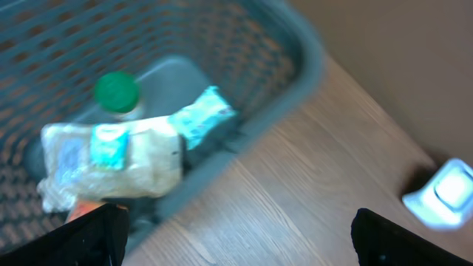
If the photo were rotated 180 degrees, would the small teal foil-wrapped packet at column 194, row 120 be to the left or right of the green-lidded jar? left
Using only one horizontal arrow key, which one, left or right, walks a crosshair from the green-lidded jar onto the small teal foil-wrapped packet at column 194, row 120? right
